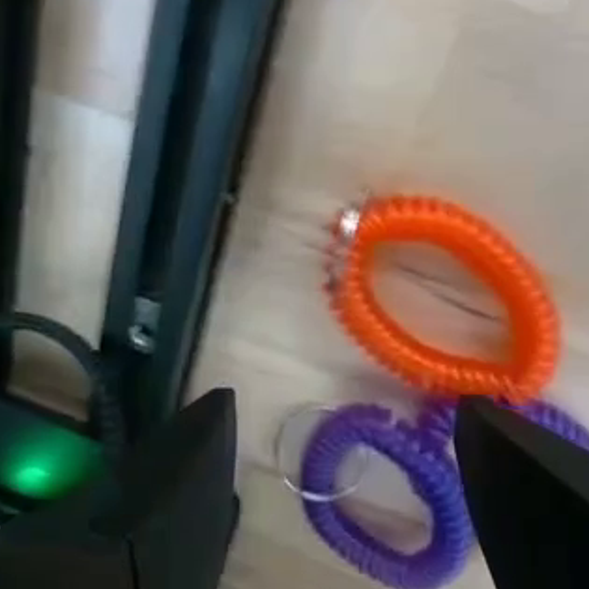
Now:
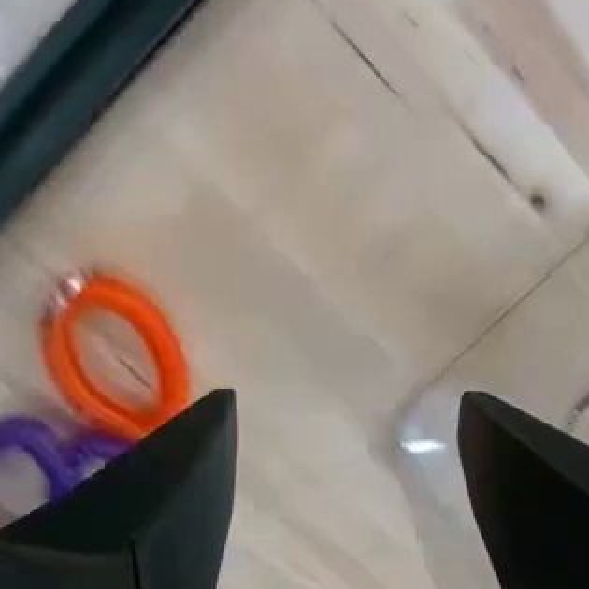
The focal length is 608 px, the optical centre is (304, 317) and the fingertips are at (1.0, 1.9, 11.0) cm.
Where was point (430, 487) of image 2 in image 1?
out of view
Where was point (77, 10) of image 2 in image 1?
out of view
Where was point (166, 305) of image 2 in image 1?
[478, 204]
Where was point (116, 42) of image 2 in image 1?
out of view
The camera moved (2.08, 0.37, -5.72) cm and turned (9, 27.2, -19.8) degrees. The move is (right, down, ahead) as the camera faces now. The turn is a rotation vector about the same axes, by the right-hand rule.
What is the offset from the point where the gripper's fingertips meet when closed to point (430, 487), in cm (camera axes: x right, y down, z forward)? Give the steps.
In image 1: out of view, so can't triangulate
Depth ≈ 22.1 cm
Right of the camera = (x - centre x) × depth / focal length = (430 - 304) × 22.1 / 608 = 4.6 cm
Down from the camera = (y - centre y) × depth / focal length = (487 - 317) × 22.1 / 608 = 6.2 cm
From the fingertips = (right, down, depth) - fingertips = (4.6, 6.2, 22.1) - (1.0, 1.9, 11.0) = (3.6, 4.3, 11.1) cm
If I closed now, would that point be between the fingertips? no
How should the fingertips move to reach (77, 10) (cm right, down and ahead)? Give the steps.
In image 1: out of view, so can't triangulate
Depth ≈ 15.9 cm
Right of the camera = (x - centre x) × depth / focal length = (77 - 304) × 15.9 / 608 = -5.9 cm
Down from the camera = (y - centre y) × depth / focal length = (10 - 317) × 15.9 / 608 = -8.0 cm
From the fingertips = (right, down, depth) - fingertips = (-5.9, -8.0, 15.9) - (1.0, 1.9, 11.0) = (-6.9, -9.9, 4.9) cm
If I closed now, would that point be between the fingertips? no
